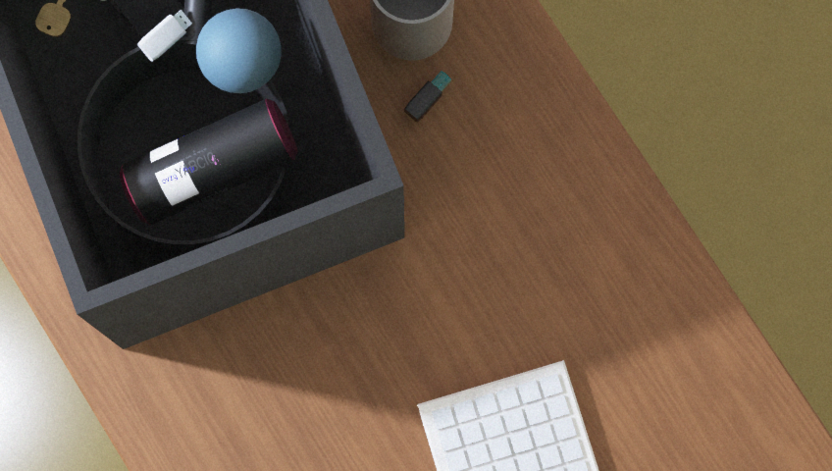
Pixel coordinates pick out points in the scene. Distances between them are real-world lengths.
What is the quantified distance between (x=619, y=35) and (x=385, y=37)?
92.6 cm

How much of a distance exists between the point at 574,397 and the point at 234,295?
29.9cm

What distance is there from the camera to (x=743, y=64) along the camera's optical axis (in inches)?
95.91

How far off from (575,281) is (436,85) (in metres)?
0.209

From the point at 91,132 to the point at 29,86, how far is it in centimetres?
6.9

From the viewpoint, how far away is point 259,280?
1503mm

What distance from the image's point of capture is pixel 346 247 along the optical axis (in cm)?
151.8

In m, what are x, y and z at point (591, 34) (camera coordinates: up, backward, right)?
(0.268, -2.443, 0.234)

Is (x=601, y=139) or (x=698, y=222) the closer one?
(x=601, y=139)

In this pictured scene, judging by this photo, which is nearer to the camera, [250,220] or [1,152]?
[250,220]

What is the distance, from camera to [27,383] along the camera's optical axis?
2.357m

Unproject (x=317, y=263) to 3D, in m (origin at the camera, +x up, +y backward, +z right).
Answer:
(-0.023, -1.534, -0.083)

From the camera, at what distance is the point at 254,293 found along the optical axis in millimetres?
1556

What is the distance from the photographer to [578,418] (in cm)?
154.0

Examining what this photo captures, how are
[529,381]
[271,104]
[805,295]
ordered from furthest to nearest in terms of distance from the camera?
[805,295]
[529,381]
[271,104]

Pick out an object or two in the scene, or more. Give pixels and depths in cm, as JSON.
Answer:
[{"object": "ball", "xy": [238, 50], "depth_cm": 140.9}, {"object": "can", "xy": [208, 162], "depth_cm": 141.9}]

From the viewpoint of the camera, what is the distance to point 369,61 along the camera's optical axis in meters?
1.610

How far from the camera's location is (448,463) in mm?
1530
